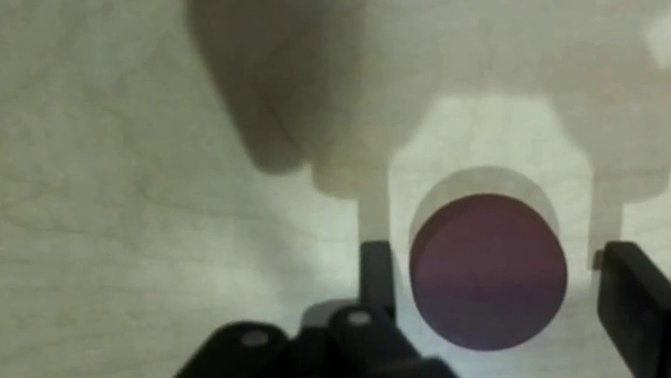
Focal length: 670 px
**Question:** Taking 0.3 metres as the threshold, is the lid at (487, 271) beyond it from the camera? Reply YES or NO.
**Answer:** NO

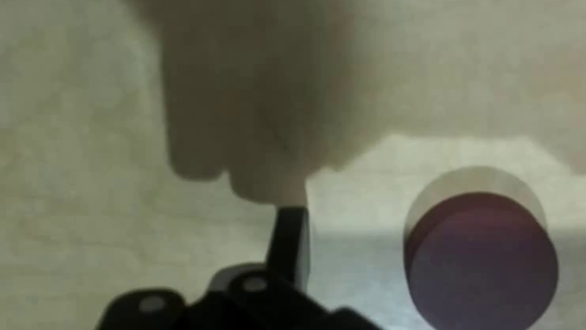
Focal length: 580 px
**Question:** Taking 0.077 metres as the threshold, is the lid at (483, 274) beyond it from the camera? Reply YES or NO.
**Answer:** YES

